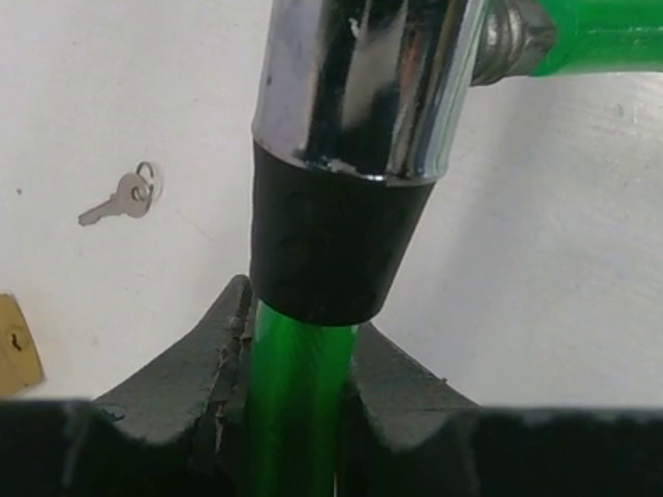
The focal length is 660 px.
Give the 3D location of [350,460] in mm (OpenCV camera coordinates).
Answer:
(2, 26, 84)

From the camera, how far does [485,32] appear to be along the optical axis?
0.074 meters

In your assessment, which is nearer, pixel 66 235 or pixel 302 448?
pixel 302 448

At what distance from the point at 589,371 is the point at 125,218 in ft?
0.648

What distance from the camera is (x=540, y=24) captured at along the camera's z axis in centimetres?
7.8

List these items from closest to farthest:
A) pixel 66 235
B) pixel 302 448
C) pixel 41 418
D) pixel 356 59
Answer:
pixel 41 418
pixel 356 59
pixel 302 448
pixel 66 235

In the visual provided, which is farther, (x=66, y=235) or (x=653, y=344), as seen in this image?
(x=66, y=235)

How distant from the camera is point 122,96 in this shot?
11.44 inches

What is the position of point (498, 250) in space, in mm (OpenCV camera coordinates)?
(57, 0, 231)

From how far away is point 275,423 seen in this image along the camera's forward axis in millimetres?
82

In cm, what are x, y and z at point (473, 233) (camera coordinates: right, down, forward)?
(4.9, -0.6, 23.4)

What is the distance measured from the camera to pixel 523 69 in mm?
80

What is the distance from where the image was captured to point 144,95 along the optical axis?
286 mm

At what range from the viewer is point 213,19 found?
0.887 ft

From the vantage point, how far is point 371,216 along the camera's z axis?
0.225 ft

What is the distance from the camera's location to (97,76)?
0.970 feet

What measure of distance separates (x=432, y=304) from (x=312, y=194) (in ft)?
0.591

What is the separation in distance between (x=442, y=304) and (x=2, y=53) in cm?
25.0

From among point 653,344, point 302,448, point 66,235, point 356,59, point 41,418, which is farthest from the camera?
point 66,235

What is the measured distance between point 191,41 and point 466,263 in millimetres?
147

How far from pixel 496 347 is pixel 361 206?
0.179 metres

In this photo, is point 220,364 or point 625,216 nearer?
point 220,364
